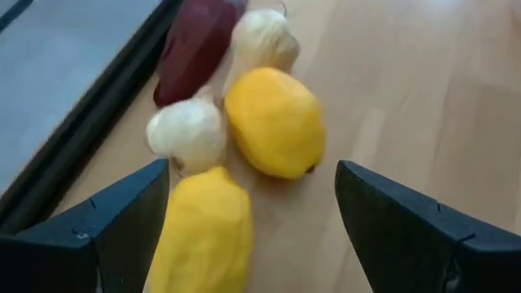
Vertically, in the gripper's view, how far is the yellow lemon at pixel (273, 108) from the jaws' center line (mm)?
Answer: up: 2 millimetres
Estimate the straight-line distance from the gripper tips to the whitish garlic bulb at pixel (187, 138).
A) 46 millimetres
B) 66 millimetres
Answer: B)
Looking down the gripper's axis, how far ahead of the tips is the yellow lemon at pixel (273, 108)?
A) 39 millimetres
B) 63 millimetres
Answer: B)
How should I move, left or right, to get my gripper in line with the yellow lemon at pixel (273, 108)?
A) right
B) left
Answer: A)
